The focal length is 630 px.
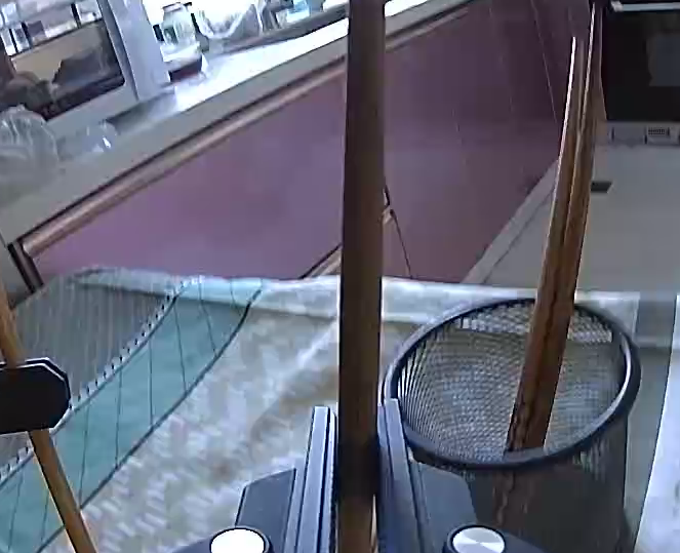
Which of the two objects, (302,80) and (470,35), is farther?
(470,35)

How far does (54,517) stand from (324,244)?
87.3 cm

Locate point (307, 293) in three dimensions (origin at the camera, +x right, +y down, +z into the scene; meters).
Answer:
(-0.024, 0.013, 0.456)

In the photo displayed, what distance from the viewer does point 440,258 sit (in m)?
1.52

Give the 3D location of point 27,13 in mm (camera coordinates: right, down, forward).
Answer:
(-485, -404, 827)

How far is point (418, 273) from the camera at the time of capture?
4.751 ft

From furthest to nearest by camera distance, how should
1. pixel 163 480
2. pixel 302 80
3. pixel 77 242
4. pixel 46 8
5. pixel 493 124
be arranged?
1. pixel 493 124
2. pixel 302 80
3. pixel 46 8
4. pixel 77 242
5. pixel 163 480

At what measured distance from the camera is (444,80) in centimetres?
147.5

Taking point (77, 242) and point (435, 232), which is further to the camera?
point (435, 232)

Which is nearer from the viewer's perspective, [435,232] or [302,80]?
[302,80]

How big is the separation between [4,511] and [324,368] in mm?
234

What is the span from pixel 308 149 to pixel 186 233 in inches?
11.95

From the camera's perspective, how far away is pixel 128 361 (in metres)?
0.47

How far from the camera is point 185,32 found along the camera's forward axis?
1511 millimetres

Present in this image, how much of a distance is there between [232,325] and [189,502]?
0.530ft

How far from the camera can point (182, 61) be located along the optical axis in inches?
50.11

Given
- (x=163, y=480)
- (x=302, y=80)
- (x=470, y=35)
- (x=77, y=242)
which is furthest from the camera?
(x=470, y=35)

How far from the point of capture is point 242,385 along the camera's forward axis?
40.4 cm

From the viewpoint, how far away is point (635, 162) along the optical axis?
6.999 ft

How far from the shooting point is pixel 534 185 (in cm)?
199.9

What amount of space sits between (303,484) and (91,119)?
96.9cm

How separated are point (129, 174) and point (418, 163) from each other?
2.456ft

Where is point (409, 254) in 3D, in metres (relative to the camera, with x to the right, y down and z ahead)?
(0.156, -0.048, 1.404)
